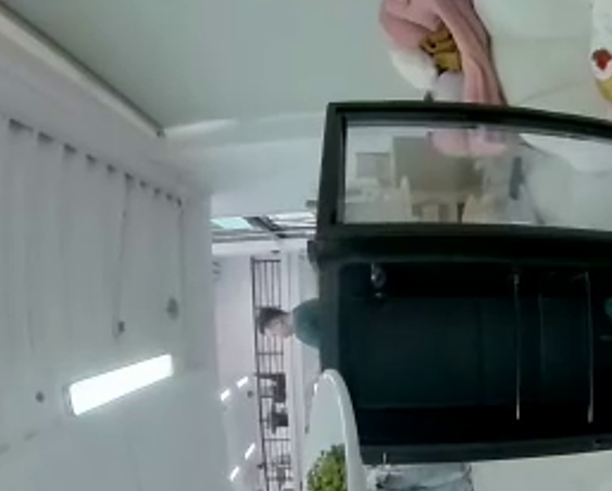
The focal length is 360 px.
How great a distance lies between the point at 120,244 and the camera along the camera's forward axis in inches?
113.98

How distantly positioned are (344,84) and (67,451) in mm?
2965

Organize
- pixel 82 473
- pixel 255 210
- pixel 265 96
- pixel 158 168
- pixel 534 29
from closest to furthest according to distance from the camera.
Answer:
pixel 534 29 → pixel 82 473 → pixel 265 96 → pixel 158 168 → pixel 255 210

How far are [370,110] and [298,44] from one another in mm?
1565

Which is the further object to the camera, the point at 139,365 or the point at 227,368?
the point at 227,368

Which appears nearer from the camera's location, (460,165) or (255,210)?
(460,165)

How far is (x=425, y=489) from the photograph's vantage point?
244.3 cm

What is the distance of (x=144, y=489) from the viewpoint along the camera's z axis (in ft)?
8.053

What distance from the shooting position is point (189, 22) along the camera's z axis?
1.848 metres

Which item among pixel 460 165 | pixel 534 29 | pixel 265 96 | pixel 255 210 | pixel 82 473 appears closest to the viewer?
pixel 460 165

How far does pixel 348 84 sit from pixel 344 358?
225.7cm

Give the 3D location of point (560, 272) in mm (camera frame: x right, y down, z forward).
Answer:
(483, 30, 595)

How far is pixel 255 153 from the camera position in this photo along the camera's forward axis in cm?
311.3

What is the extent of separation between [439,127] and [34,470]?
2.503 meters

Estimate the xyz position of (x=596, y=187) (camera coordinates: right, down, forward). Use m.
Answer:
(0.596, -0.157, 0.637)

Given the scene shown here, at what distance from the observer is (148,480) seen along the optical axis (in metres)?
2.551

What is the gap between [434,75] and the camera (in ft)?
4.534

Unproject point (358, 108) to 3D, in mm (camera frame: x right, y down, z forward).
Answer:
(104, -291, 768)

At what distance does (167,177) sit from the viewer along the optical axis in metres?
3.466

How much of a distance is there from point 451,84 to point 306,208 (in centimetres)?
306.2

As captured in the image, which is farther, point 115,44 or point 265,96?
point 265,96

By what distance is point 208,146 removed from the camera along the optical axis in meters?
2.977

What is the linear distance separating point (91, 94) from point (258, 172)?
1.623 metres
